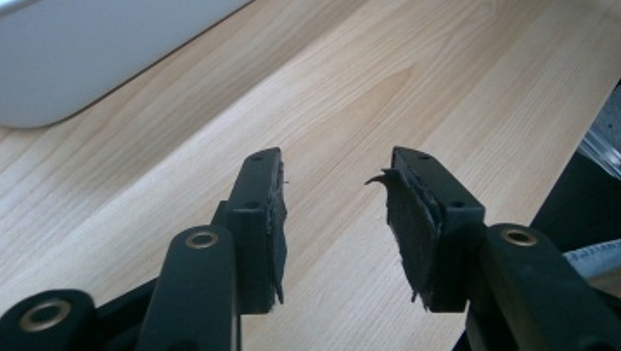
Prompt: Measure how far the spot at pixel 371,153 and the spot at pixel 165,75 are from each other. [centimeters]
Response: 12.3 centimeters

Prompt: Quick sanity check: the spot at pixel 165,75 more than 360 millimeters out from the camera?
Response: No

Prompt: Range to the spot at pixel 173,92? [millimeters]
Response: 204 millimeters

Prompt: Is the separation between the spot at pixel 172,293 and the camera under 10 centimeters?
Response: Yes

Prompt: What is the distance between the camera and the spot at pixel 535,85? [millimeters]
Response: 274 millimeters

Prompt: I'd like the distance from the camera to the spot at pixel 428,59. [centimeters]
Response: 25.7 centimeters

